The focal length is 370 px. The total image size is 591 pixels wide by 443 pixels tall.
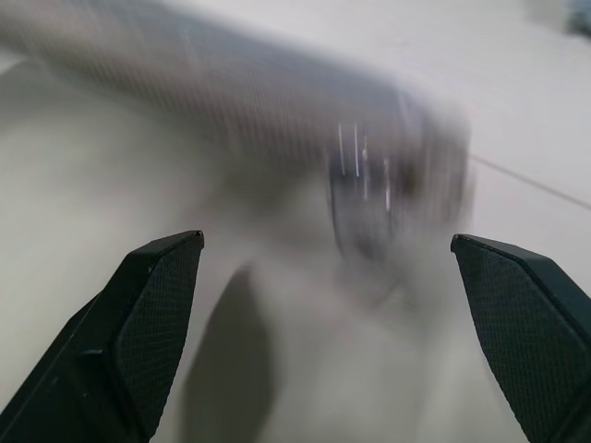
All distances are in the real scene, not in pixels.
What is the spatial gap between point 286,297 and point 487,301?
2.31 inches

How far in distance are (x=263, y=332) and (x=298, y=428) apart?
0.028m

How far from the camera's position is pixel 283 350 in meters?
0.109

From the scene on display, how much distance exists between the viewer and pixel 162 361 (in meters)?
0.072

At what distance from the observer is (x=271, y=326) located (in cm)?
11.3

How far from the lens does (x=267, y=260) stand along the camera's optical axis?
0.410ft

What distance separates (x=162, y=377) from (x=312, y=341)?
5.1 cm

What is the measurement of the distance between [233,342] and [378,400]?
0.146ft

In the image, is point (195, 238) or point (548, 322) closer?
point (548, 322)

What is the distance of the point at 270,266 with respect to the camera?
0.407 feet

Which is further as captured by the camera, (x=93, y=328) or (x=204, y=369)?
(x=204, y=369)

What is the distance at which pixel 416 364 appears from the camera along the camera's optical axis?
0.350 ft

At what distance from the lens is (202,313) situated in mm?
113

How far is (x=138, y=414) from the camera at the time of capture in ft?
0.206

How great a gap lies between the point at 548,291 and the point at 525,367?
0.016m

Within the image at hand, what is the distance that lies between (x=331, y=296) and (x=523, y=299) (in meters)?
0.060

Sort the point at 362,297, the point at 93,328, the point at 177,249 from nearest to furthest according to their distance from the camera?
the point at 93,328
the point at 177,249
the point at 362,297

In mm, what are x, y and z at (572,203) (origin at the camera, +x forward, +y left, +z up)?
(158, -123, 8)

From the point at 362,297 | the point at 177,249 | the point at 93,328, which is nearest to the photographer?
the point at 93,328

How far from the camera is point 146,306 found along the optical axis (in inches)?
2.60

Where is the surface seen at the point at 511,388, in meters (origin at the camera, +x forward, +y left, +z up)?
(0.073, -0.045, -0.034)

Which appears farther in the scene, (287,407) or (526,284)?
(287,407)

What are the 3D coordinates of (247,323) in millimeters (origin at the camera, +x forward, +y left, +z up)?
(113, 13, -32)
